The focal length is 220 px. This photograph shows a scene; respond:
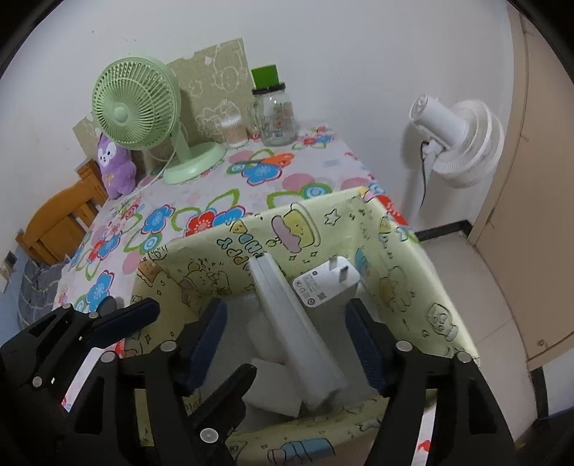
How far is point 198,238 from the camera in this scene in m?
0.158

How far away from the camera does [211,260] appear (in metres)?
0.171

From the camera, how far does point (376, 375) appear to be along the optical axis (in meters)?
0.067

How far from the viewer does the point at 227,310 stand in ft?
0.688

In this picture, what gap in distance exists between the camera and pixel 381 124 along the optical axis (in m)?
0.559

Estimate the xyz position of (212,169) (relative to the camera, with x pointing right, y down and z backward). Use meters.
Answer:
(-0.158, -0.168, -0.448)

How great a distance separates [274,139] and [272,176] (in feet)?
0.410

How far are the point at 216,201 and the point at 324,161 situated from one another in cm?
20.7

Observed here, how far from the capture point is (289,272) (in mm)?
199

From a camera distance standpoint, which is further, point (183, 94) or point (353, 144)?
point (353, 144)

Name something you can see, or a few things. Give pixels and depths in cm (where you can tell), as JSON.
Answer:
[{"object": "yellow-green cartoon-print fabric basket", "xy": [395, 287], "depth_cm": 13.6}, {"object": "white plug charger", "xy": [325, 285], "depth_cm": 15.1}, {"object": "long white box", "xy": [298, 341], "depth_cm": 12.4}, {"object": "wooden chair", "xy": [61, 222]}]

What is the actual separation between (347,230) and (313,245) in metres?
0.031

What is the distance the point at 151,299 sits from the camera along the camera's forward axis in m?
0.126

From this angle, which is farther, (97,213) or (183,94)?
(97,213)

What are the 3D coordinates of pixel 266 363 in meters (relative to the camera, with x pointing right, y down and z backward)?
(-0.014, 0.090, -0.151)

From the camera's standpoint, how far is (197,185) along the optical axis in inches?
16.38

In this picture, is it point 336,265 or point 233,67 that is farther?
point 233,67

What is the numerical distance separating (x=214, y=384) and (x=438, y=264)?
1181mm
